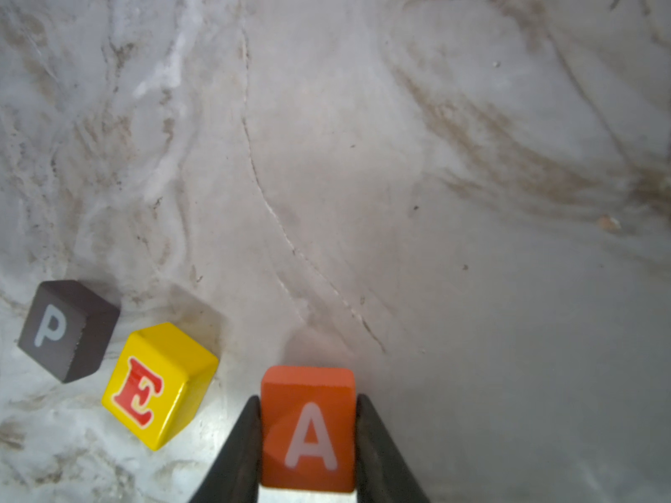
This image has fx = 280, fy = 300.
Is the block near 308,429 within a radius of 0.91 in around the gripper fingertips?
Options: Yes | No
Yes
